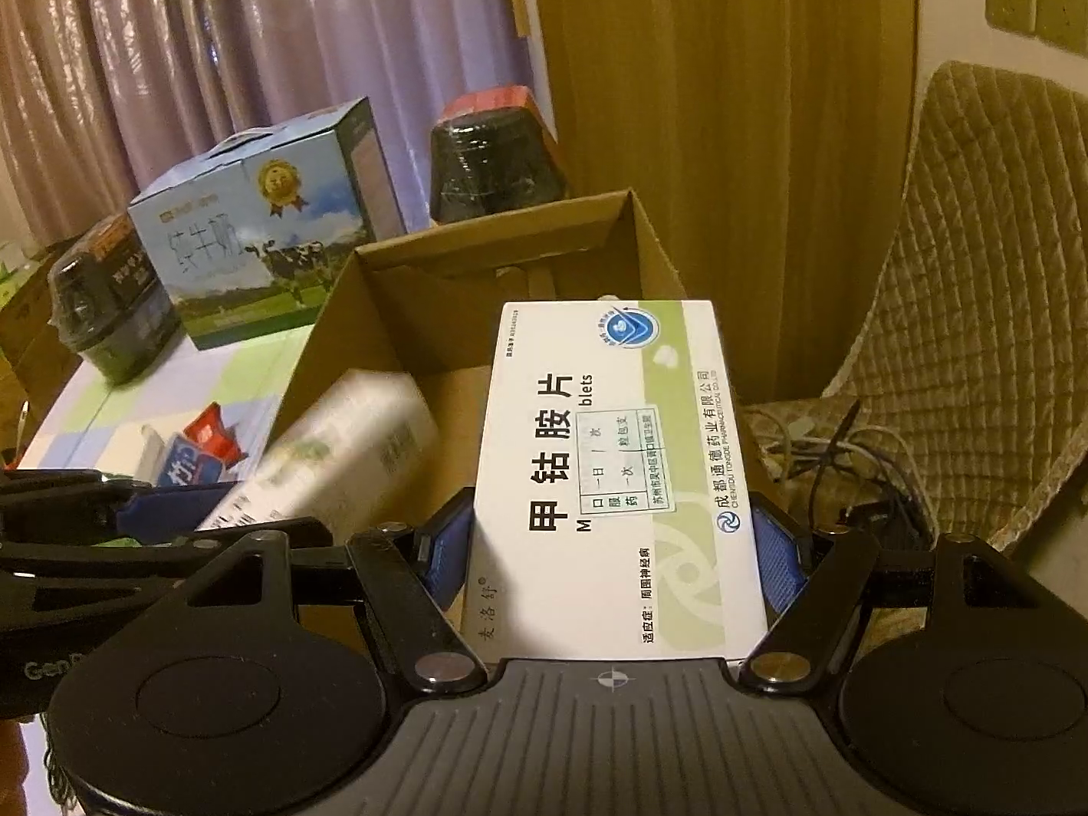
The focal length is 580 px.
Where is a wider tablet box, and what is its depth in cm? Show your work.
Pixel: (606, 478)
Opposite edges: (477, 482), (744, 479)
Size in the image = √((744 − 477)² + (482 − 479)²) = 267 px
Physical size ≈ 6.3 cm
Depth = focal length × physical size / size in the image = 580 × 6.3 / 267 = 13.7 cm
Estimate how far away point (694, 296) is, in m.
0.836
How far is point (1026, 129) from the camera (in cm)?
43.4
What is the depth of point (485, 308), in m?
0.435
